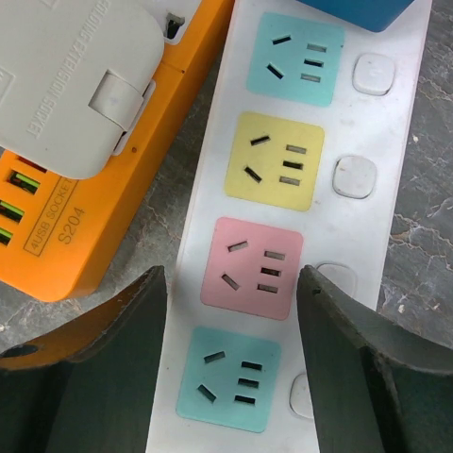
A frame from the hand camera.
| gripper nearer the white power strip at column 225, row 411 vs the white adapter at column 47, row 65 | the white power strip |
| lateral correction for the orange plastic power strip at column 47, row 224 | left |
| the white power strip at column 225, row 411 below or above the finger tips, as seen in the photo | below |
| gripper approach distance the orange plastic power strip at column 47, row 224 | 17mm |
